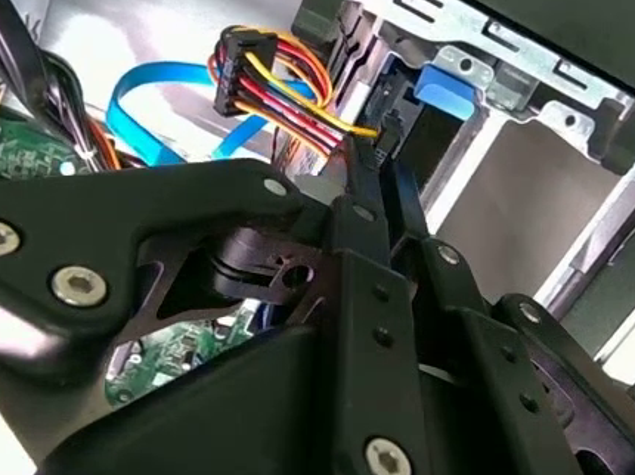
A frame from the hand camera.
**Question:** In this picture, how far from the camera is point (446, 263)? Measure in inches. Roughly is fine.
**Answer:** About 5in

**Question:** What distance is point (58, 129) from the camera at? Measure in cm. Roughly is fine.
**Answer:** About 25cm

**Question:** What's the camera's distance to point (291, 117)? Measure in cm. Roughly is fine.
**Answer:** About 17cm

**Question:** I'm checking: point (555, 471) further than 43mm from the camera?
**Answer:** Yes

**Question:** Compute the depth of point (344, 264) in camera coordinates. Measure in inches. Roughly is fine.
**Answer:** About 4in

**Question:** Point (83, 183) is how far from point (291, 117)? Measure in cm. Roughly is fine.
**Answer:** About 9cm

